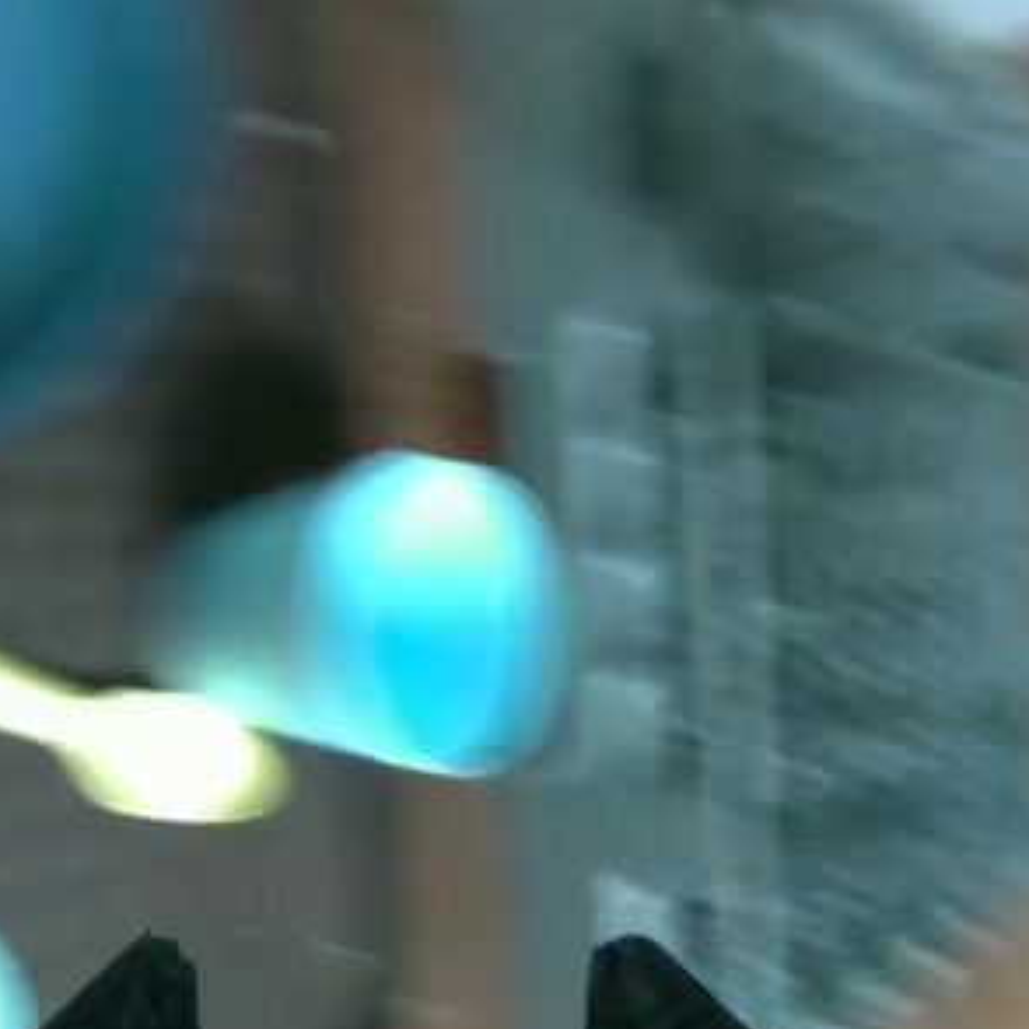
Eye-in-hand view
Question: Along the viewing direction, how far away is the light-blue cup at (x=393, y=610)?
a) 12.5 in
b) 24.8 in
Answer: a

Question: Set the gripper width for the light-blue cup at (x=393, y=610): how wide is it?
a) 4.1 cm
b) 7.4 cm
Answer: b

